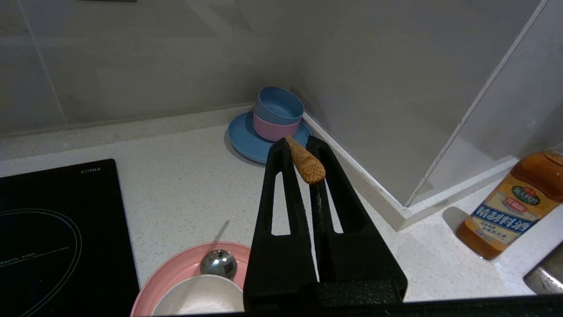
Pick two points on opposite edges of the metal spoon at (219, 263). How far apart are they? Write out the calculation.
True size ≈ 4.9 cm
Endpoints: (202, 260), (236, 266)
Apparent size = √((236 − 202)² + (266 − 260)²) = 35 px
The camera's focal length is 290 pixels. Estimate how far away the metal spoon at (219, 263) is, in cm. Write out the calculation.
Depth = focal length × true size ÷ apparent size = 290 × 4.9 ÷ 35 = 40.6 cm
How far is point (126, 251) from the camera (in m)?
0.411
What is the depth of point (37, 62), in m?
0.477
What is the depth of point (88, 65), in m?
0.514
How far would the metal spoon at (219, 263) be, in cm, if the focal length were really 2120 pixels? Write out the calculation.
Depth = focal length × true size ÷ apparent size = 2120 × 4.9 ÷ 35 = 296.8 cm
